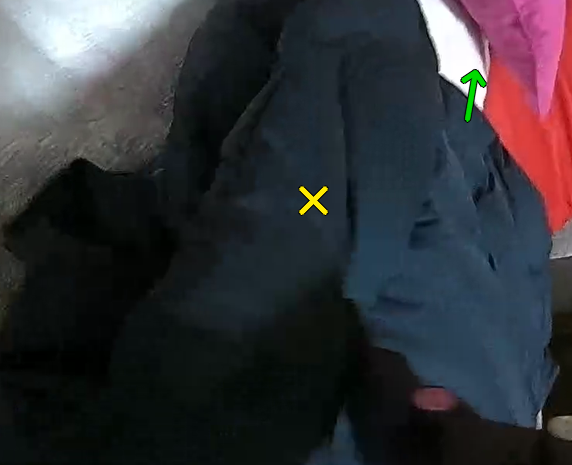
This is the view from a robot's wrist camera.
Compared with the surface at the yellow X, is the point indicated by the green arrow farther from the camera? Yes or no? Yes
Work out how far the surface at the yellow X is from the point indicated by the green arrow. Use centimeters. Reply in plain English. The segment joining the surface at the yellow X and the point indicated by the green arrow has a length of 41.8 centimetres.
